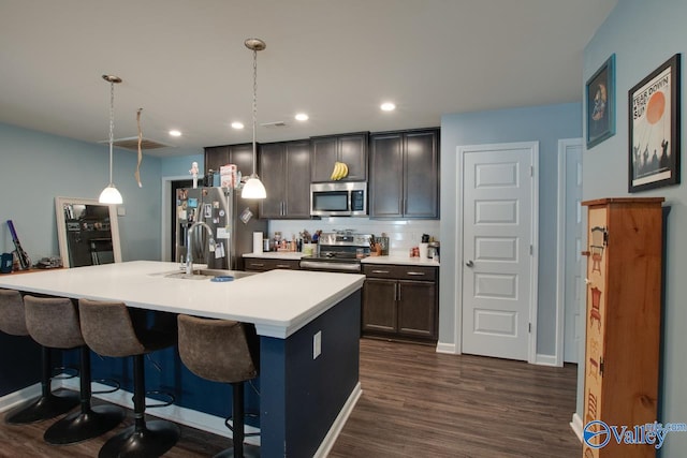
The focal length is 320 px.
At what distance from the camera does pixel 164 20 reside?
182 cm

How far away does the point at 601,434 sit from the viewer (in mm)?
1405

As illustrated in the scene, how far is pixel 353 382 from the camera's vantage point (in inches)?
95.3

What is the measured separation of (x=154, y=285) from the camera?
202 centimetres

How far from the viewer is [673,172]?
4.04 ft

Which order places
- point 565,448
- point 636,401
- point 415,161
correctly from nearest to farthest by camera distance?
point 636,401, point 565,448, point 415,161

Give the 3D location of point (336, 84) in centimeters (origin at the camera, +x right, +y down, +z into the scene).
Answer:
(-6, -118, 264)

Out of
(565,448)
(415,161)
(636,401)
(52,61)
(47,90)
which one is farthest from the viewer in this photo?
(415,161)

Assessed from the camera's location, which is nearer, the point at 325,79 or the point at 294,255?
the point at 325,79

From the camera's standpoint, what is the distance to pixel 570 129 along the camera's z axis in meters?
2.99

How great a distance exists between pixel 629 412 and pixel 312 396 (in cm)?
142

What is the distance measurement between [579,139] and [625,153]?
5.36ft

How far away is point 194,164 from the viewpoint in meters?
3.77

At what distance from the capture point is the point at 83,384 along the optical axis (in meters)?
2.09

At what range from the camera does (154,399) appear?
88.3 inches

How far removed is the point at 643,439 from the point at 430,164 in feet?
9.47

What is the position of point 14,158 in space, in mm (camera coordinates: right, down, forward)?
(-3828, -824, 3771)

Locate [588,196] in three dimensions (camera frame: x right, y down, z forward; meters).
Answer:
(1.50, -0.20, 1.98)

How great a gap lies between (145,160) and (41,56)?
10.8 ft

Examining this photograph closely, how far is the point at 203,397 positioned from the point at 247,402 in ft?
1.17

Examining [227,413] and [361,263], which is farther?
[361,263]

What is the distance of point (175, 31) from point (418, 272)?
9.56ft

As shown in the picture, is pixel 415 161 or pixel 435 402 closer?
pixel 435 402
